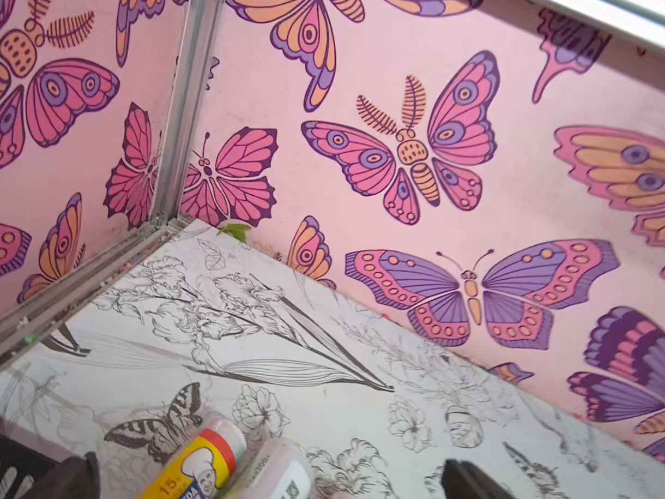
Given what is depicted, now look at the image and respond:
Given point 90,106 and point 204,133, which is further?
point 204,133

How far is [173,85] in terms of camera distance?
18.92 inches

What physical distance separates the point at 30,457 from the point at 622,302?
2.118 ft

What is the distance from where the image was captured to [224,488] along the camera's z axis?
25.9cm

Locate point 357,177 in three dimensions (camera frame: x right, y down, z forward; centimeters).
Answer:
(2.9, -9.0, 51.7)

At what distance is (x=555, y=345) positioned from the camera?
0.56 metres

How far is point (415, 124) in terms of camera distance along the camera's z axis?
485 mm

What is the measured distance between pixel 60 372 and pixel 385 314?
435 millimetres

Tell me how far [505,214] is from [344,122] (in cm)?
23.3

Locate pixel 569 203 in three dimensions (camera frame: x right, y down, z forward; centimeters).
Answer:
(27.7, -5.0, 49.5)

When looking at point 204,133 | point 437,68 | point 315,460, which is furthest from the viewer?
point 204,133

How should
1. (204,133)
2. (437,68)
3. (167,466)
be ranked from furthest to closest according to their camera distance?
(204,133)
(437,68)
(167,466)

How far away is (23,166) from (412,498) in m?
0.46

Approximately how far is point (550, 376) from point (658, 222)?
22.7cm

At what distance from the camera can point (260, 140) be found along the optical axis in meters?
0.52

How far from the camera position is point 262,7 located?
45.9cm

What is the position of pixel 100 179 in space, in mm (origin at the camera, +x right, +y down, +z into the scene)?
(-283, -80, 411)

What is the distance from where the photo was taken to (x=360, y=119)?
49.0 centimetres

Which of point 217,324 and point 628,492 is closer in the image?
point 217,324

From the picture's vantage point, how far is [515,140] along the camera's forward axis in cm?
47.7

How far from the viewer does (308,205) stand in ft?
1.77

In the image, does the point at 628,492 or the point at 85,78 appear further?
the point at 628,492

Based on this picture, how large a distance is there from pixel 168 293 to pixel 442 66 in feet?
1.31
